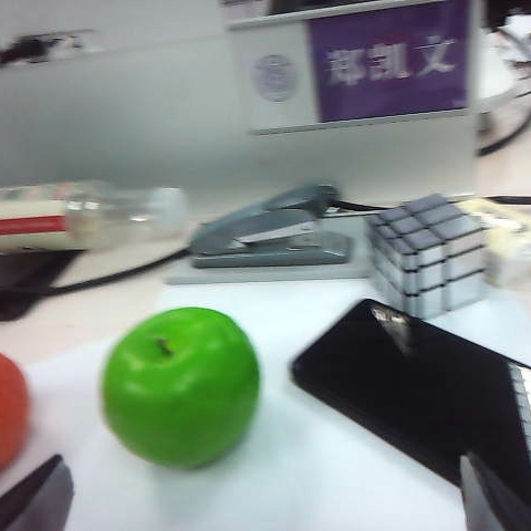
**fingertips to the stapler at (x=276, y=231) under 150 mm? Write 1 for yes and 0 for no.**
0

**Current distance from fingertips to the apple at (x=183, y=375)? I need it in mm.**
The apple at (x=183, y=375) is 146 mm away.

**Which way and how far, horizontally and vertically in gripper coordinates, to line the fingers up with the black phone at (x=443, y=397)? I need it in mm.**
It's 76 mm to the right and 118 mm down.

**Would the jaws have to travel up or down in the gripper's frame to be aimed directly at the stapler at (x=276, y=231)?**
For pointing at the stapler at (x=276, y=231), the required vertical shift in the end effector's frame is down.

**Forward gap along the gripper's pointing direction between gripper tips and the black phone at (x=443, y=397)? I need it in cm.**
Around 12.9 cm to go.

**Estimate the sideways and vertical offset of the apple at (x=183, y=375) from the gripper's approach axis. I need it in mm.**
To line the gripper up with the apple at (x=183, y=375) in its own frame, it should move 52 mm to the left and 83 mm down.

